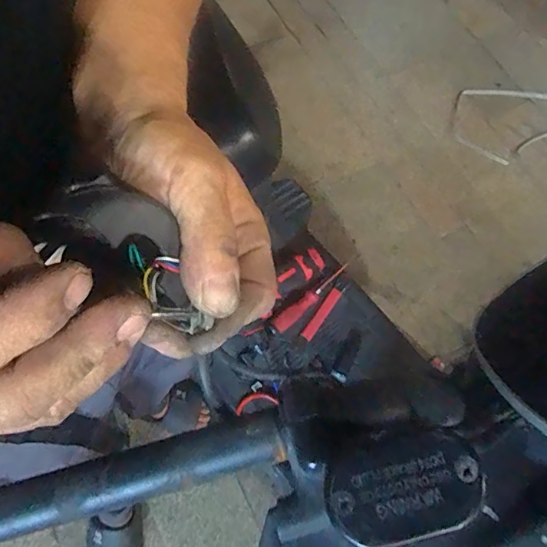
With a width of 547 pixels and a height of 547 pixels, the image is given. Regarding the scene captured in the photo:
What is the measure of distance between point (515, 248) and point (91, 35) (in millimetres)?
1343

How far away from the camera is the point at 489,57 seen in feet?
5.349

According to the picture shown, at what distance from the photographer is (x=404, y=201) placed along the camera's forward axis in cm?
139.8

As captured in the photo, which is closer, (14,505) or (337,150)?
(14,505)

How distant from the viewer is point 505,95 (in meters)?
1.568

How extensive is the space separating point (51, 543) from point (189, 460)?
3.365 ft

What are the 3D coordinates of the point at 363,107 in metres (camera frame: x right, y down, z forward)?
(0.282, -0.523, 1.518)

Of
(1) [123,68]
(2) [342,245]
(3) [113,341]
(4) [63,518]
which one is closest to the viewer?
(3) [113,341]

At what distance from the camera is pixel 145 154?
0.197 m

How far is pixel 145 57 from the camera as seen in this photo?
0.782 feet

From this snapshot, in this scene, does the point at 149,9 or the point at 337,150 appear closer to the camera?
the point at 149,9

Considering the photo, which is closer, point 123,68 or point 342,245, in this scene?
point 123,68

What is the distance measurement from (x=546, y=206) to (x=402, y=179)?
431 millimetres

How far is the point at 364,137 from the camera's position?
4.838 ft

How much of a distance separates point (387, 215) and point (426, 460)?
126.4 cm

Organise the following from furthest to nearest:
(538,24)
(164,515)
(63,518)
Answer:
(538,24) > (164,515) > (63,518)

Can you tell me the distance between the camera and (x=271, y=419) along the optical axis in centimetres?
19.6

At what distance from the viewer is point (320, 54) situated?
1.575m

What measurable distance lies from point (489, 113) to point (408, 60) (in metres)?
0.318

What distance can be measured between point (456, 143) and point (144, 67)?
56.11 inches

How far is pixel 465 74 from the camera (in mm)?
1604

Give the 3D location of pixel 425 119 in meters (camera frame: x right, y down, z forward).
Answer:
(0.476, -0.484, 1.513)

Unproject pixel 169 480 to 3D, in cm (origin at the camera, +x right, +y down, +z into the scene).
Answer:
(-4.2, 8.3, 19.4)
